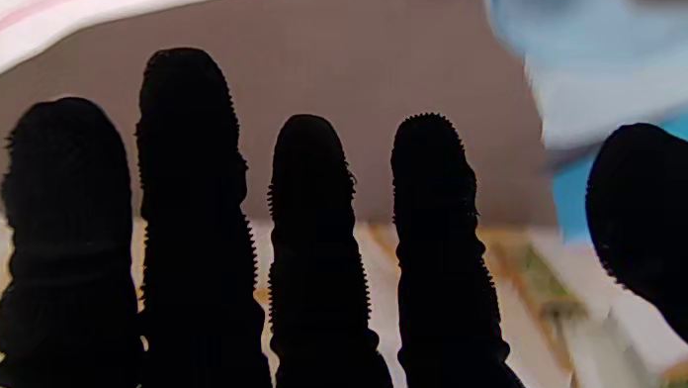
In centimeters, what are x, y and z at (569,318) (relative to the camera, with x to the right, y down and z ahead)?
(25.9, 14.2, 66.7)

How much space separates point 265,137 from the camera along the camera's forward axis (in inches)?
12.17

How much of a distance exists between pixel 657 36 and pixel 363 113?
19.1cm

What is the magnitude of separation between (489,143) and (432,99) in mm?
94

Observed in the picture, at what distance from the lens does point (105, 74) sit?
21.7cm

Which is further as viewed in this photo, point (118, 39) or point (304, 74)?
point (304, 74)

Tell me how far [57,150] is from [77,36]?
14.1cm

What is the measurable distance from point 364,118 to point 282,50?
0.088m

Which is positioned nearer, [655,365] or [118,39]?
[118,39]

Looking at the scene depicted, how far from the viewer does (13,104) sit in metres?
0.232

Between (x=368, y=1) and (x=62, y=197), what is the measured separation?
0.479 feet

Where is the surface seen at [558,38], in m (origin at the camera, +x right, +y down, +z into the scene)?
(0.041, -0.030, 0.105)

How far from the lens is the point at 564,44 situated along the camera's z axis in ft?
0.350

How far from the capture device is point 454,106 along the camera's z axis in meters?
0.295

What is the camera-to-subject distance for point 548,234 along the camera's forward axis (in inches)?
28.22

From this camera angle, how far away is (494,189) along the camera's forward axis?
1.574 feet

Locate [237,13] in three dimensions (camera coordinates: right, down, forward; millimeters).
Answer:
(-38, -65, 188)

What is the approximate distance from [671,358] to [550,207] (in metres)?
0.305

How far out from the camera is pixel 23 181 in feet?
0.239

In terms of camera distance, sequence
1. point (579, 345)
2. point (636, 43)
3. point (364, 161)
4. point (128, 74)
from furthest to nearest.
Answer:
1. point (579, 345)
2. point (364, 161)
3. point (128, 74)
4. point (636, 43)

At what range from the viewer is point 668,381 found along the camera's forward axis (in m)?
0.697

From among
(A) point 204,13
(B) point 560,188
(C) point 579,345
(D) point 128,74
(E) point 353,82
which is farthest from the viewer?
(C) point 579,345
